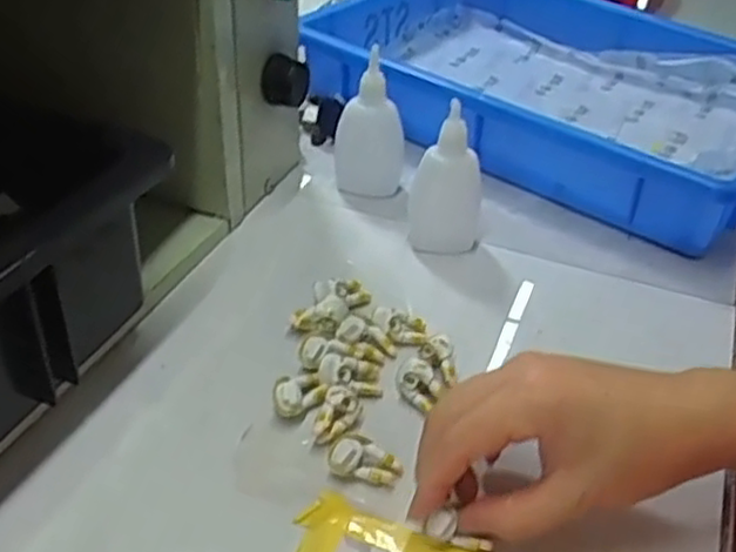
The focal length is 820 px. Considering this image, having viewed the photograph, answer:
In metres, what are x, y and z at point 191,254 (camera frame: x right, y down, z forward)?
(-0.104, -0.013, 0.495)

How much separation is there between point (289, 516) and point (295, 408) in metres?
0.054

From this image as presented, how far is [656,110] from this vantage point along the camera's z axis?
2.189ft

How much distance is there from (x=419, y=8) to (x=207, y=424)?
1.575 ft

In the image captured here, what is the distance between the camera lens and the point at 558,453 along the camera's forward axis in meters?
0.313

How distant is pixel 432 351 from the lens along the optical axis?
1.404ft

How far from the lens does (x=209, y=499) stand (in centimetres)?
36.5

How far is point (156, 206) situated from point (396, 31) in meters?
0.322

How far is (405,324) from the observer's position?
447 millimetres

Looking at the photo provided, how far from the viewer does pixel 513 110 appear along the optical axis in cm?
54.6

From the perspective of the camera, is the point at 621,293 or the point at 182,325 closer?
the point at 182,325

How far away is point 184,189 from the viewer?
51.0 cm

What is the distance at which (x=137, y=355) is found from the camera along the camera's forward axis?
438mm

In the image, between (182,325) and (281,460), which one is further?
(182,325)

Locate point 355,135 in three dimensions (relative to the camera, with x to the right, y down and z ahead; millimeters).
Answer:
(-8, -94, 563)

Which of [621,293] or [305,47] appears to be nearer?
[621,293]

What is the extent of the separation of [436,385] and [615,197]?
198mm

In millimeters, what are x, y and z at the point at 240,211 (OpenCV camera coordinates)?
(-80, -40, 524)

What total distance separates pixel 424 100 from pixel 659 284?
0.700 feet

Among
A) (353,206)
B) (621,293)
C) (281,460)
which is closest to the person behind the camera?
(281,460)

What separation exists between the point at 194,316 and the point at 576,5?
17.88 inches

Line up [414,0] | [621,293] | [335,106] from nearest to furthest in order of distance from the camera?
[621,293], [335,106], [414,0]

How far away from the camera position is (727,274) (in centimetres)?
51.3
